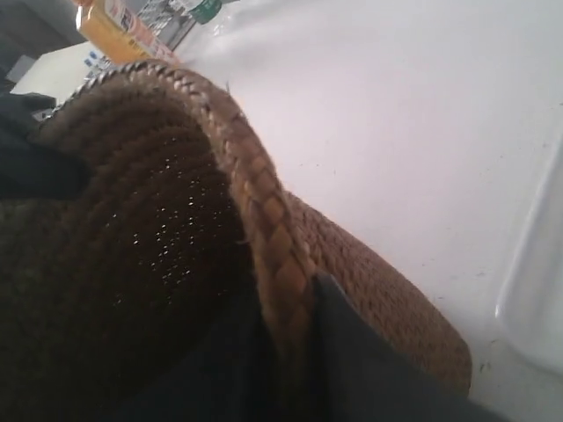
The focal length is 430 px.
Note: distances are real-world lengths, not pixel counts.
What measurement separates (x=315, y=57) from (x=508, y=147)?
361mm

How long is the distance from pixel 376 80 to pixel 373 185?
0.169m

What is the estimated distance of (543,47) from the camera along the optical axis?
0.426 meters

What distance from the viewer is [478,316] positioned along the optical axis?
31.7 centimetres

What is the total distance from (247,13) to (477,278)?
78.4 centimetres

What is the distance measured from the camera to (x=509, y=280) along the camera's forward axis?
0.319m

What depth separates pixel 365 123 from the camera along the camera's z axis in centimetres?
51.3

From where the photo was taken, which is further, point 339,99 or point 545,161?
point 339,99

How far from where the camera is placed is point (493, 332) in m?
0.305

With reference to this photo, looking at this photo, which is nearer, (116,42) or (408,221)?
(408,221)

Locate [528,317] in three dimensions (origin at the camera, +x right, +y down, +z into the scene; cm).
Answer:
(16.7, 8.3, 29.6)

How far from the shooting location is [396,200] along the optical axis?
0.421 m

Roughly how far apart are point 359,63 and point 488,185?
0.935 feet

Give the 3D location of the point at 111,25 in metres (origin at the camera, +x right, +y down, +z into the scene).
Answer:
(-0.292, -0.293, 0.756)

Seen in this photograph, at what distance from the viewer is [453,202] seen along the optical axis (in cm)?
38.3

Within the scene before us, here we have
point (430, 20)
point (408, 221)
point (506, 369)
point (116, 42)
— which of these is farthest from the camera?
point (116, 42)

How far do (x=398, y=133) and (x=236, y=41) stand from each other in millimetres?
524

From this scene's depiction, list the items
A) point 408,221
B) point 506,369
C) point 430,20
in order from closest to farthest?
point 506,369, point 408,221, point 430,20

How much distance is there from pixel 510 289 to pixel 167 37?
982 millimetres

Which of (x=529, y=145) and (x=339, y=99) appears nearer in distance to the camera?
(x=529, y=145)

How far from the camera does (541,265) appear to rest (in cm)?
31.0

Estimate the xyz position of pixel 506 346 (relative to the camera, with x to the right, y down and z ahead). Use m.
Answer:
(0.153, 0.103, 0.296)

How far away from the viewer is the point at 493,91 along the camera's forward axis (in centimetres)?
42.9
